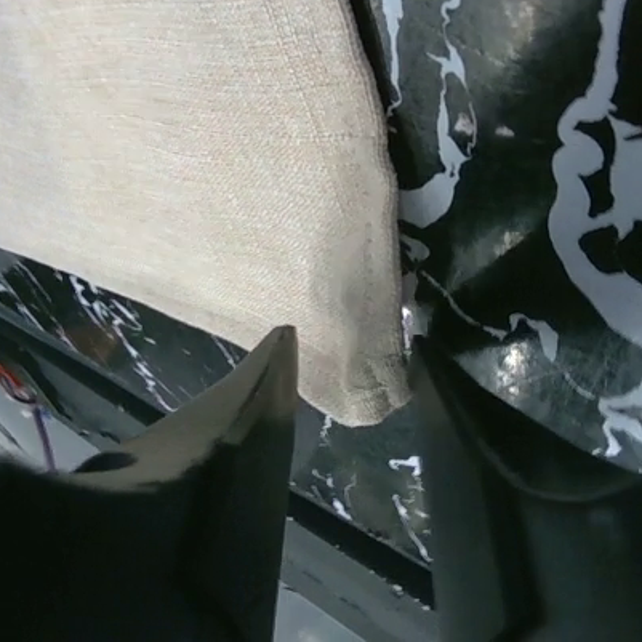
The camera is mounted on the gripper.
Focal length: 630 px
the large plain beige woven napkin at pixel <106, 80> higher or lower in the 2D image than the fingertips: higher
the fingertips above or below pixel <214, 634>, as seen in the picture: above
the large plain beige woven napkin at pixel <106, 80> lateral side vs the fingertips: left
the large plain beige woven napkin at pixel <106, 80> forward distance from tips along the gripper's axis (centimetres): 5.2
